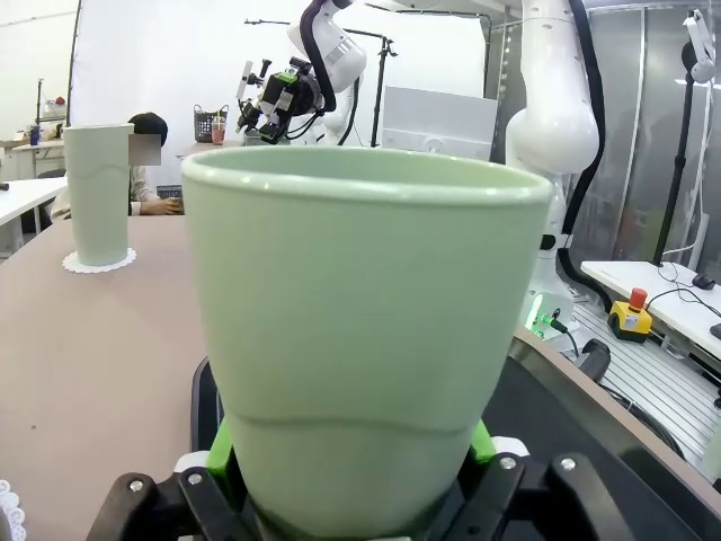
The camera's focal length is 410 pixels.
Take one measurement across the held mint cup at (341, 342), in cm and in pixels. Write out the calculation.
Actual size ≈ 6.1 cm
Opposite edges: (206, 342), (510, 342)
Apparent size = 510 - 206 = 304 px
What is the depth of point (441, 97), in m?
1.96
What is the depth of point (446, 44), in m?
3.08
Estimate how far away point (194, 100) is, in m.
2.65
